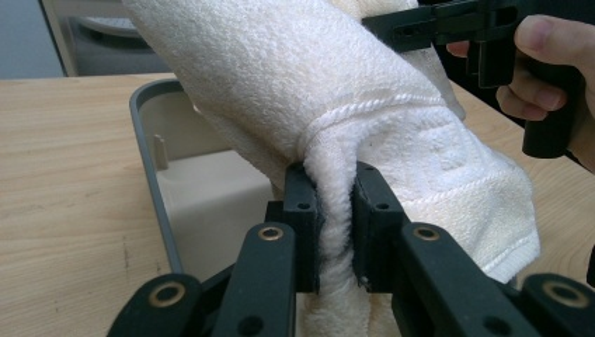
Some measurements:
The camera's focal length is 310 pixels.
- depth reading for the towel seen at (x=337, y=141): 9 cm
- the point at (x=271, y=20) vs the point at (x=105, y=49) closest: the point at (x=271, y=20)
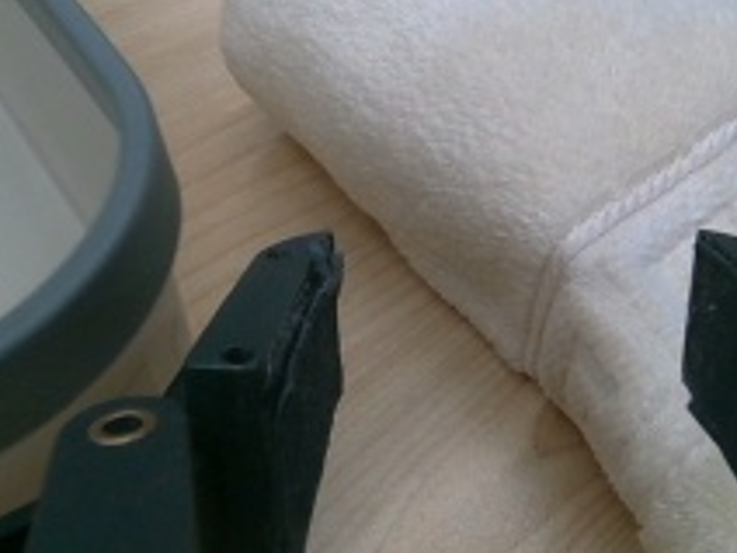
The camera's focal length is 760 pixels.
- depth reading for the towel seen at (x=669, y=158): 15 cm
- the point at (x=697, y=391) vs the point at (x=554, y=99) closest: the point at (x=697, y=391)
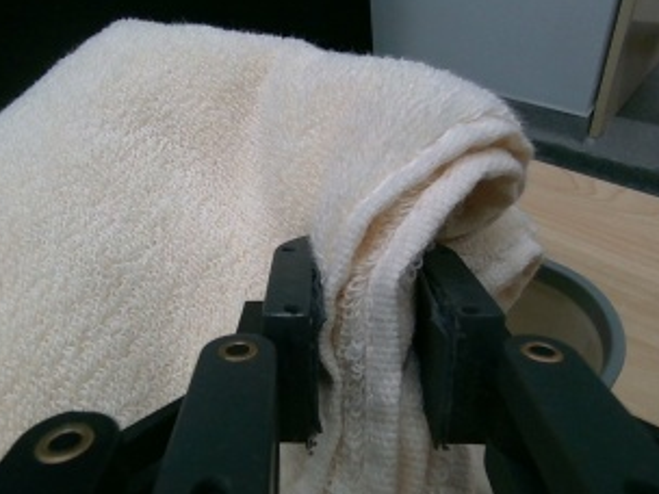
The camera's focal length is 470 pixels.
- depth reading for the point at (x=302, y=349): 7 cm
